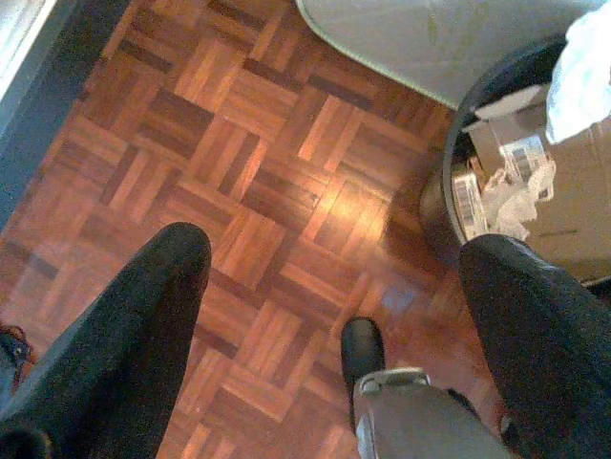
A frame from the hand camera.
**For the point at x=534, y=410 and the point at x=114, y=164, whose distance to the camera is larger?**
point at x=114, y=164

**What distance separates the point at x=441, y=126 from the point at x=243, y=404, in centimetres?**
57.9

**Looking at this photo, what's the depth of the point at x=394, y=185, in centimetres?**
65.9

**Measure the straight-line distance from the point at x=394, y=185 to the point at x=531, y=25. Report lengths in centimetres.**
29.9

